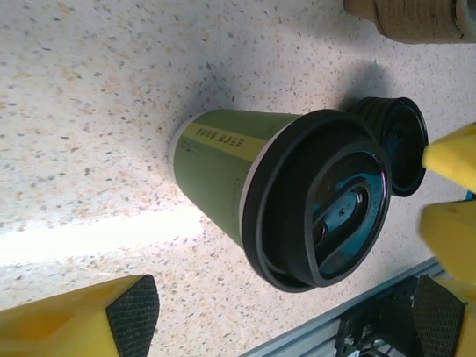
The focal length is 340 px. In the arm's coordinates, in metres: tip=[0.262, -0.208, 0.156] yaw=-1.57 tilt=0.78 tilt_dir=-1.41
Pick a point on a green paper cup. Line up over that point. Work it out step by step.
Green paper cup: at (293, 185)
Going straight down, the gripper lands at: (105, 162)
Error right in the picture ≈ 0.035 m
Error up in the picture ≈ 0.012 m, after correcting for the viewing angle (in raw pixels, the point is below the landing spot)
Picture right, in the arm's axes = (cos(yaw), sin(yaw)) = (cos(-1.57), sin(-1.57)) = (0.001, -1.000)
Picture up, in the arm's axes = (-sin(yaw), cos(yaw)) = (1.000, 0.001)
Move = error right · picture right + error up · picture up = 0.035 · (0.001, -1.000) + 0.012 · (1.000, 0.001) = (0.012, -0.035) m
Target = tip + move = (0.262, -0.208) + (0.012, -0.035) = (0.274, -0.243) m
Length of the move = √(0.012² + (-0.035)²) = 0.037 m
Lined up to begin with (within 0.02 m)? 0.037 ≥ 0.02, so no
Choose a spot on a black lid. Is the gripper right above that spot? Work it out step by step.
Black lid: at (314, 225)
Going straight down, the gripper lands at: (105, 162)
Error right in the picture ≈ 0.042 m
Error up in the picture ≈ -0.007 m
Picture right, in the arm's axes = (cos(yaw), sin(yaw)) = (cos(-1.57), sin(-1.57)) = (0.001, -1.000)
Picture up, in the arm's axes = (-sin(yaw), cos(yaw)) = (1.000, 0.001)
Move = error right · picture right + error up · picture up = 0.042 · (0.001, -1.000) + (-0.007) · (1.000, 0.001) = (-0.007, -0.042) m
Target = tip + move = (0.262, -0.208) + (-0.007, -0.042) = (0.255, -0.250) m
Length of the move = √((-0.007)² + (-0.042)²) = 0.043 m
Lined up (within 0.02 m)? 0.043 ≥ 0.02, so no
